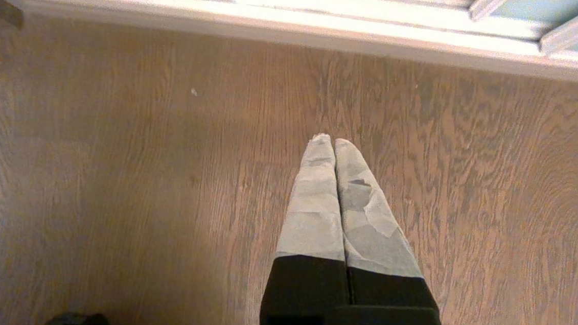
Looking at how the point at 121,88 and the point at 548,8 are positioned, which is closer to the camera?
the point at 548,8

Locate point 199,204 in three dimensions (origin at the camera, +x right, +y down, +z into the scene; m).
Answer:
(-0.163, 0.077, 0.610)

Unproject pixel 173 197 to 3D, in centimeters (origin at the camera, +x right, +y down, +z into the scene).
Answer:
(-21.0, 6.4, 61.1)

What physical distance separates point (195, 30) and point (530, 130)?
26.20 inches

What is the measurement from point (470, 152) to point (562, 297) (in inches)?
13.05

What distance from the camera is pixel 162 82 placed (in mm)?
620

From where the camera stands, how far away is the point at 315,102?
616 mm

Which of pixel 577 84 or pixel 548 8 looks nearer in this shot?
pixel 548 8

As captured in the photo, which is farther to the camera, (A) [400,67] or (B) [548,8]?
(A) [400,67]

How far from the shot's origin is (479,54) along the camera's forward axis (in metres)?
0.555

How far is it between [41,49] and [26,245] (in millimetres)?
360

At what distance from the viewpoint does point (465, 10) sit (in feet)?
1.791

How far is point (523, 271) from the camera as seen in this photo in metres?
0.606

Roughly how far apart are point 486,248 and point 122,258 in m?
0.679

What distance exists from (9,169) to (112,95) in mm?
228

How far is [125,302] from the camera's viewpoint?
603 millimetres

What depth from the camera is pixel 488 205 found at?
0.610 metres

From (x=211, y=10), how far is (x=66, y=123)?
0.340 m

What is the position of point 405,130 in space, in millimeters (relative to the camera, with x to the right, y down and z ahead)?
(220, -61, 612)

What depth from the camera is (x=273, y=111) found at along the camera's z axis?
24.27 inches

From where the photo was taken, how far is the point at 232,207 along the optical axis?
2.001 feet
